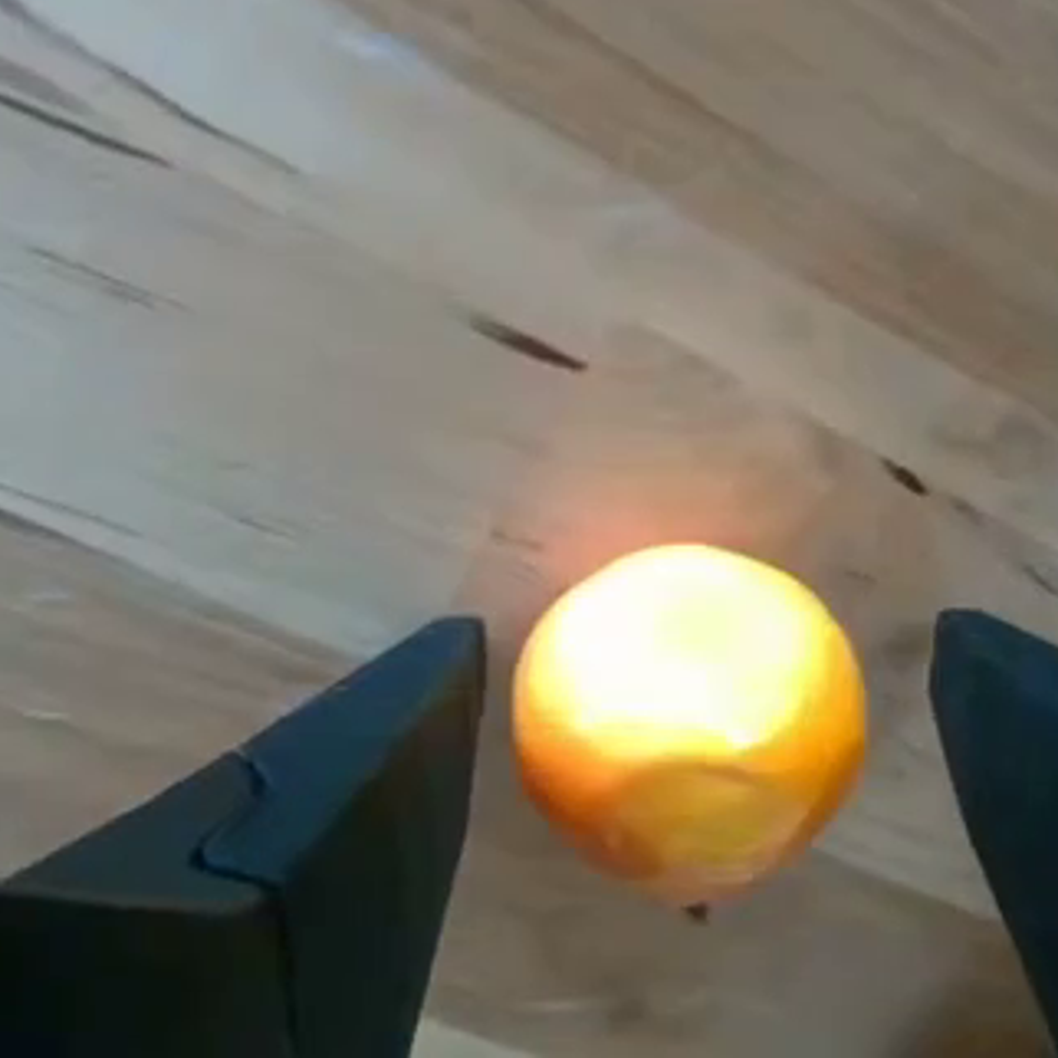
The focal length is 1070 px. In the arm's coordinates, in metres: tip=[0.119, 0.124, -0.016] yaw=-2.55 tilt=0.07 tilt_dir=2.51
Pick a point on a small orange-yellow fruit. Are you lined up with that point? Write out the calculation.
Small orange-yellow fruit: pixel (694, 711)
Going straight down, the gripper lands at: (725, 646)
Gap right in the picture ≈ -0.005 m
Gap up in the picture ≈ 0.006 m, after correcting for the viewing angle (in raw pixels, the point is below the landing spot)
Picture right, in the arm's axes = (cos(yaw), sin(yaw)) = (cos(-2.55), sin(-2.55)) = (-0.830, -0.558)
Picture up, in the arm's axes = (-sin(yaw), cos(yaw)) = (0.558, -0.830)
Move = gap right * picture right + gap up * picture up = -0.005 * (-0.830, -0.558) + 0.006 * (0.558, -0.830) = (0.007, -0.002) m
Target = tip + move = (0.119, 0.124) + (0.007, -0.002) = (0.126, 0.122) m
Length of the move = sqrt(0.007^2 + (-0.002)^2) = 0.007 m
Lined up (within 0.02 m)? 0.007 < 0.02, so yes
